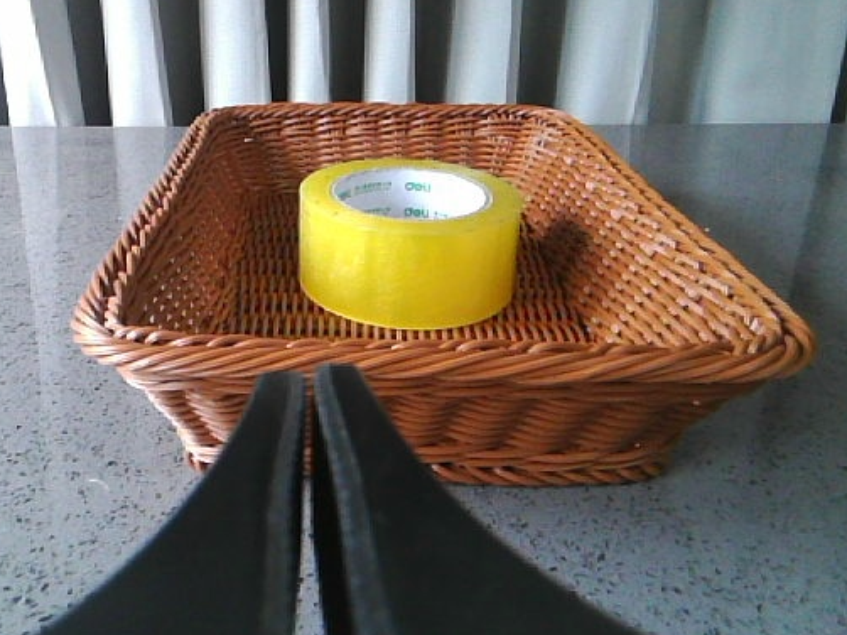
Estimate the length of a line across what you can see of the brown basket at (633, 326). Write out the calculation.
Physical size ≈ 24.3 cm
Edges: (93, 277), (786, 306)
Size in the image = sqrt((786 - 93)^2 + (306 - 277)^2) = 694 px
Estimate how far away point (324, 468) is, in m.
0.093
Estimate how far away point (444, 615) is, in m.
0.061
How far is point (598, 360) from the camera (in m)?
0.248
